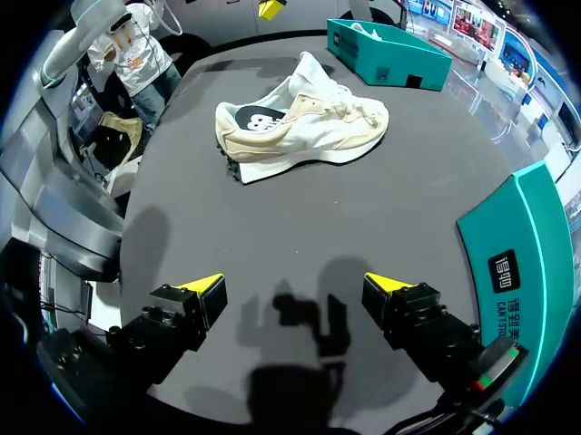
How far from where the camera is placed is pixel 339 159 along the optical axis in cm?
28.7

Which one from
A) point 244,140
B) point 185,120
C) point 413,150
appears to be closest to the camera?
point 244,140

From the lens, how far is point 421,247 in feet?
0.74

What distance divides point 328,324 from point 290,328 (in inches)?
1.81

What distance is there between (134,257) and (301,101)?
37.7 centimetres

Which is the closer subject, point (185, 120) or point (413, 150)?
point (413, 150)

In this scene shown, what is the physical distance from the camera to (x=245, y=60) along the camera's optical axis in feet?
1.86

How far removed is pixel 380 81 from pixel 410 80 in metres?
0.10

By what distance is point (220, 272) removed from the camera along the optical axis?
0.780 ft

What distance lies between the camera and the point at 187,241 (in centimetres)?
26.1

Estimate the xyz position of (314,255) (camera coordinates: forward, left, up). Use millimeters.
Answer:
(239, -26, -59)

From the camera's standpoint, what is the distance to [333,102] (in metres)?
0.23

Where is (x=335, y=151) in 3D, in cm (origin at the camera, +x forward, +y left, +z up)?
(27.8, -6.2, 8.6)

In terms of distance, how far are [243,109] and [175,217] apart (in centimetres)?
20.7

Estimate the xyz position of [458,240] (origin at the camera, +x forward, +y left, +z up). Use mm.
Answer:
(219, -261, -51)

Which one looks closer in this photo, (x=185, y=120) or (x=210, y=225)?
(x=210, y=225)

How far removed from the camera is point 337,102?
0.754 feet

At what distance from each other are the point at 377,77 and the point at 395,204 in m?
0.36

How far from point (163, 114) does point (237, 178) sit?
0.43 metres

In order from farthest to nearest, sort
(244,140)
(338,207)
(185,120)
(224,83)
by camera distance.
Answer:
(224,83) → (185,120) → (338,207) → (244,140)

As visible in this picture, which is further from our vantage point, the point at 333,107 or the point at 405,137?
the point at 405,137

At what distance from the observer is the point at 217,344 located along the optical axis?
192mm

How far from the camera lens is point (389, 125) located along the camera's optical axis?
1.092 ft
